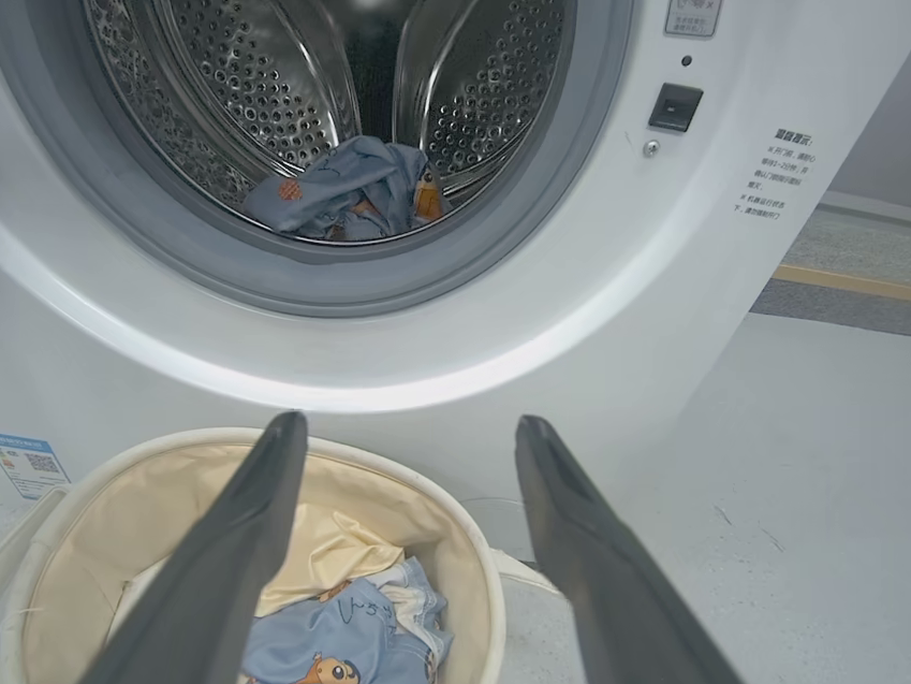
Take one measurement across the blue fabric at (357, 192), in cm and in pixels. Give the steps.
True size ≈ 13.5 cm
Opposite edges: (269, 226), (427, 167)
Apparent size = √((427 − 269)² + (226 − 167)²) = 169 px
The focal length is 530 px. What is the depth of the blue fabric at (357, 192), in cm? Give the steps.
Distance from the camera = focal length × true size / apparent size = 530 × 13.5 / 169 = 42.3 cm
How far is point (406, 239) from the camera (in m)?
0.359
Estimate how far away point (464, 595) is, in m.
0.376
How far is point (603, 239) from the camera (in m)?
0.324
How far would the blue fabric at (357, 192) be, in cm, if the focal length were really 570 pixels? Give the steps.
Distance from the camera = focal length × true size / apparent size = 570 × 13.5 / 169 = 45.5 cm
